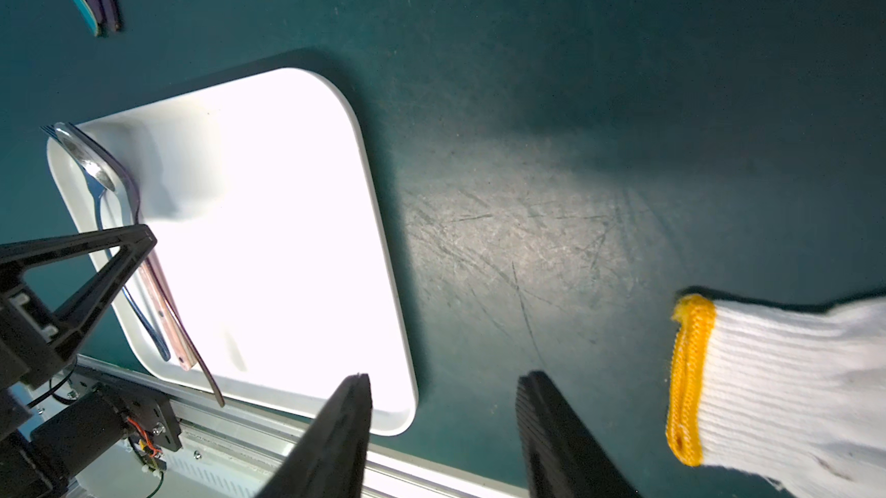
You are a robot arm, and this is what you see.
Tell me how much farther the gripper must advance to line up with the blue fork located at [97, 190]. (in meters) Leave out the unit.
0.197

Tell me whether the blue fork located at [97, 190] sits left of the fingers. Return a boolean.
True

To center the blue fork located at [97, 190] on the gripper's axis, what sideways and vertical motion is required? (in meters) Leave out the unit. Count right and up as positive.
-0.285, -0.024

